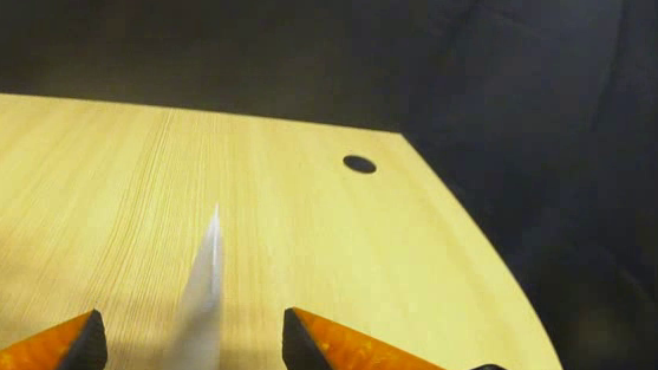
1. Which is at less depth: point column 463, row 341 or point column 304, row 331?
Should be point column 304, row 331.
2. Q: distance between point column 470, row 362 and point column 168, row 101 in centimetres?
roughly 60.2cm
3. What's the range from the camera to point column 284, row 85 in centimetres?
Depth: 61.2cm.
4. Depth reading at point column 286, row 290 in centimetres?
33.6cm from the camera.
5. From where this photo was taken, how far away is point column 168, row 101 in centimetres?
The depth is 57.7cm.
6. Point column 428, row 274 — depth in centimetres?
It's 41.2cm away.
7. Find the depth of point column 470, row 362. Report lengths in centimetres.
The camera is 31.4cm from point column 470, row 362.
